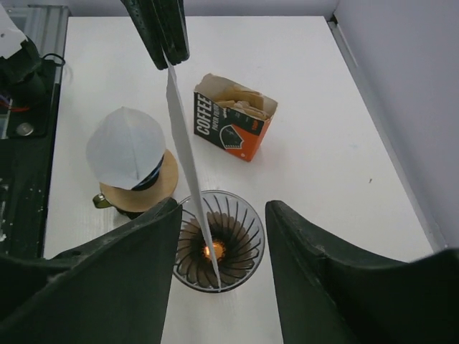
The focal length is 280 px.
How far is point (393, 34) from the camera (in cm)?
63.6
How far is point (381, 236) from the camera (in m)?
0.540
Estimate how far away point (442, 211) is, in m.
0.554
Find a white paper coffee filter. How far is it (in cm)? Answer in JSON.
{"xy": [126, 146], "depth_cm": 35.7}
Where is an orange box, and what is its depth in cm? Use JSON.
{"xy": [233, 114], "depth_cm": 47.8}
